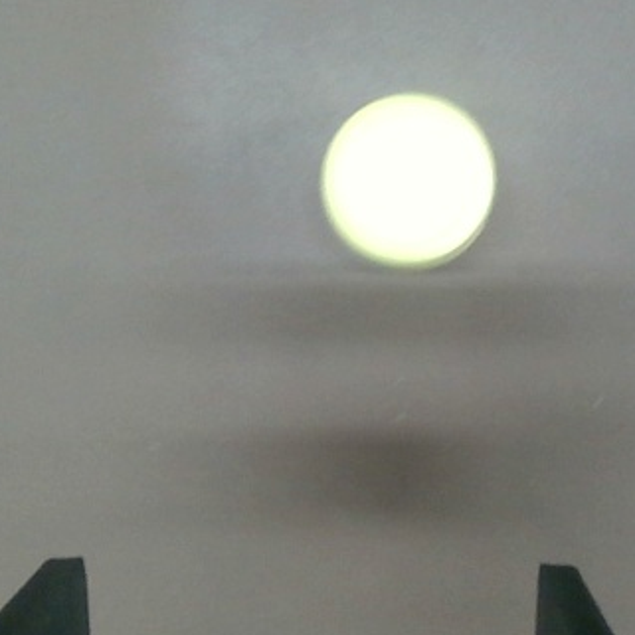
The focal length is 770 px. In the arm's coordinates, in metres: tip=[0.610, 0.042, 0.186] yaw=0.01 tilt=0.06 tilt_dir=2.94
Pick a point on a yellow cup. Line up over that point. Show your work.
Yellow cup: pixel (408, 181)
Going straight down, the gripper lands at: (366, 393)
Offset right in the picture ≈ 0.020 m
Offset up in the picture ≈ 0.090 m
Picture right, in the arm's axes = (cos(yaw), sin(yaw)) = (cos(0.01), sin(0.01)) = (1.000, 0.010)
Picture up, in the arm's axes = (-sin(yaw), cos(yaw)) = (-0.010, 1.000)
Move = offset right * picture right + offset up * picture up = 0.020 * (1.000, 0.010) + 0.090 * (-0.010, 1.000) = (0.019, 0.090) m
Target = tip + move = (0.610, 0.042) + (0.019, 0.090) = (0.629, 0.132) m
Distance to move = sqrt(0.019^2 + 0.090^2) = 0.092 m
Lined up before the move (within 0.02 m)? 0.092 >= 0.02, so no
